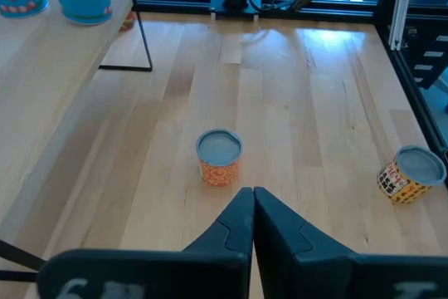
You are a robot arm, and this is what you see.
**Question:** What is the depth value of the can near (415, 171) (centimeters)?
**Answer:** 36.4 cm.

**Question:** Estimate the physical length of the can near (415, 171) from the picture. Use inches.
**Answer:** 3.4 in.

